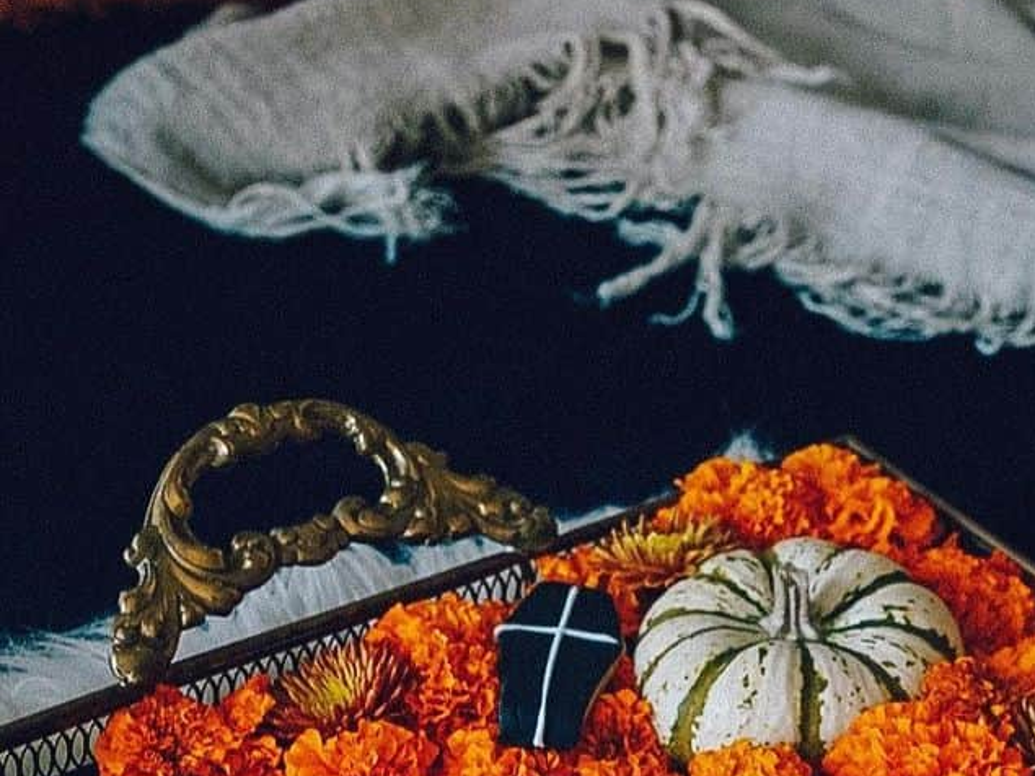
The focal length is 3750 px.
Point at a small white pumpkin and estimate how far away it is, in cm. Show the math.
Position in the image: (786, 646)
Edges: (636, 677), (947, 612)
Size in the image = sqrt((947 - 636)^2 + (677 - 612)^2) = 318 px
Real size: about 9.4 cm
Depth = focal length * real size / size in the image = 3750 * 9.4 / 318 = 110.8 cm
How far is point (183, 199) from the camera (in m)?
1.372
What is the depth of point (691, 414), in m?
1.328
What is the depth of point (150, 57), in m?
1.393
